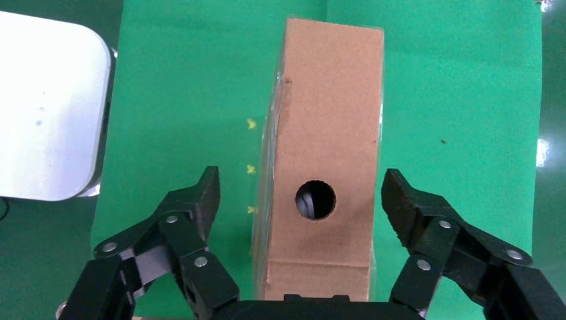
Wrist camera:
Prompt: Tell me how far into the scene point [89, 138] sits, measured from the camera. Roughly is fine. Answer in a sentence.
Response: It's about 15 in away.

Prompt: Guess how far point [275, 33] is from the lens. Roughly is fine. Tell me briefly.
Response: Depth: 16 in.

Prompt: Find the distance between point [480, 207] and point [275, 33]. Roughly is fine. Tell me briefly.
Response: 15 in or so.

